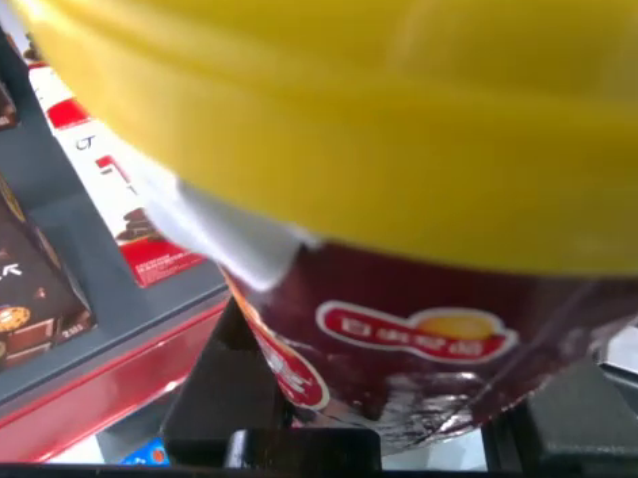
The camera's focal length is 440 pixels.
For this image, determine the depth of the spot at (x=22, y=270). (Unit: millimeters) 219 mm
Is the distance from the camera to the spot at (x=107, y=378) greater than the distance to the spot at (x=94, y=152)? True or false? true
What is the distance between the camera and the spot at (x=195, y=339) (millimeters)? 289 mm
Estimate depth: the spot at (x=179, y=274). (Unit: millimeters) 303 mm
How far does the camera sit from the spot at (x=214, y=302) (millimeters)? 291 mm
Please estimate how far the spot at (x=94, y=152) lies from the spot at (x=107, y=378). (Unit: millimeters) 136 mm
